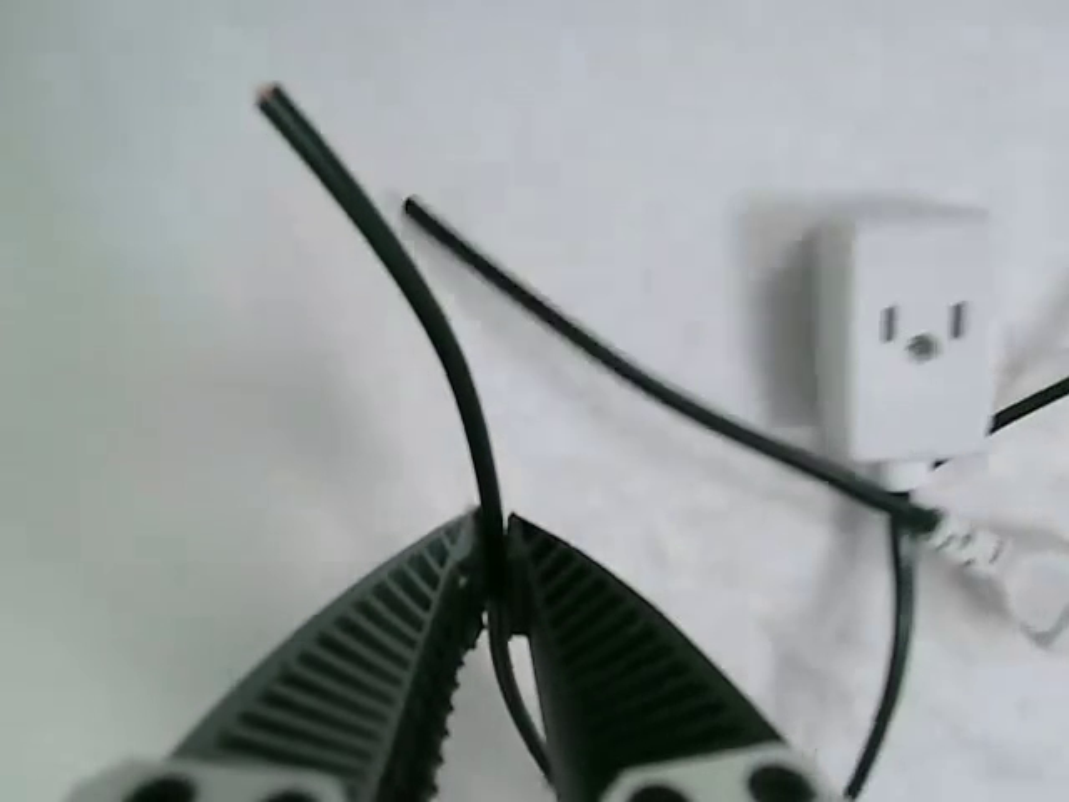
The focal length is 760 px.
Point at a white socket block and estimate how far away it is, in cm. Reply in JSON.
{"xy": [904, 271], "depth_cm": 14.2}
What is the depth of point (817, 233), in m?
0.152
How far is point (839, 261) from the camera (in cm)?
15.1
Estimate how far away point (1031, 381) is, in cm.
15.7
